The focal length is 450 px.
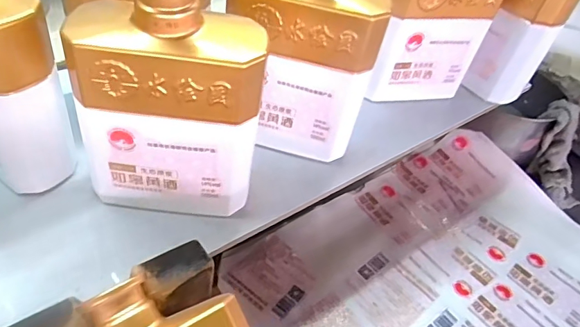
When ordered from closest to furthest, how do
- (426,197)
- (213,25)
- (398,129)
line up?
(213,25), (398,129), (426,197)

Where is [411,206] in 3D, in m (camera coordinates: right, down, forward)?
(0.136, 0.048, 0.528)

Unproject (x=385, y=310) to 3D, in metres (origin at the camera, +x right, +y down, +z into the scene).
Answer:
(0.086, 0.134, 0.429)

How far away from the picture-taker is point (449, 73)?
45.4 cm

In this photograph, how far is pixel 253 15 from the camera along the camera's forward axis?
0.30m

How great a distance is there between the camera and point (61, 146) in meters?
0.30

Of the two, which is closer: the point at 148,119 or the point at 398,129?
the point at 148,119

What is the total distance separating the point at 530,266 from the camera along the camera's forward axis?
0.49 m

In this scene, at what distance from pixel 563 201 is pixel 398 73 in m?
0.29

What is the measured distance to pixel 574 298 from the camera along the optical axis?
1.553 feet

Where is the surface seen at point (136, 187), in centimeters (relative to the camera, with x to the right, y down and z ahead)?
(-10.5, 1.6, 30.1)

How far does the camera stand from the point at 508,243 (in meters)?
0.51

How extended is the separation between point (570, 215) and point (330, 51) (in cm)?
40.6

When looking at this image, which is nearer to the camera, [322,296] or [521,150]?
[322,296]

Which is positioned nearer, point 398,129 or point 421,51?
point 421,51

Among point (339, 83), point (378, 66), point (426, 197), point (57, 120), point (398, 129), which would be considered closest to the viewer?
point (57, 120)

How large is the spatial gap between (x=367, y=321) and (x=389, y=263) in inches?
2.82

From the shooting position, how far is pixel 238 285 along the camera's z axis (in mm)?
418

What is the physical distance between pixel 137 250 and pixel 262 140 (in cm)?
13.4

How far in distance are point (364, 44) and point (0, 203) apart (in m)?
0.28

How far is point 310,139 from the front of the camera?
36.5 centimetres

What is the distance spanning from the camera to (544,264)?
497mm

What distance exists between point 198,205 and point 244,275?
0.14m
